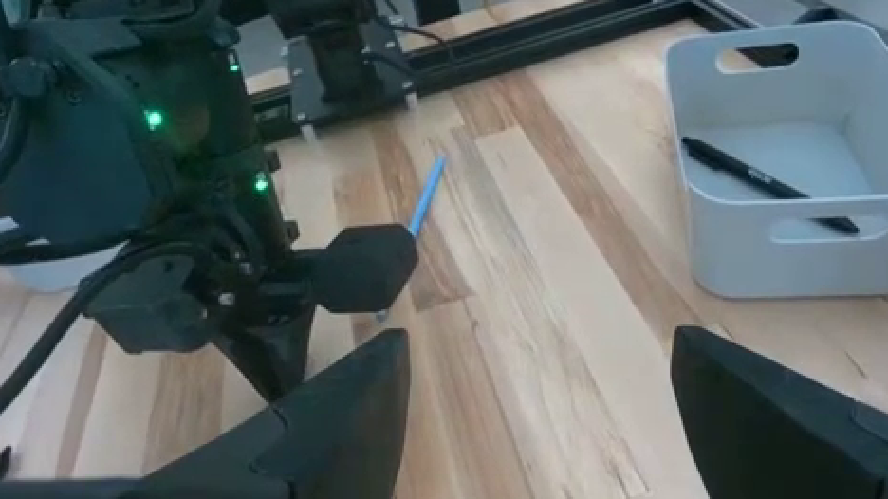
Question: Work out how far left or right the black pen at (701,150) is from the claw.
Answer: 15.3 centimeters to the right or so.

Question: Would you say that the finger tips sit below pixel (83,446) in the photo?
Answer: No.

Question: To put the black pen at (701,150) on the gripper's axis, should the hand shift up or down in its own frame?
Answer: Go down.

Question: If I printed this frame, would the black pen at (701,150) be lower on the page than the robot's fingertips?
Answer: No.

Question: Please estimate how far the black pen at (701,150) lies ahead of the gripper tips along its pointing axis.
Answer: Something like 35.8 centimeters.

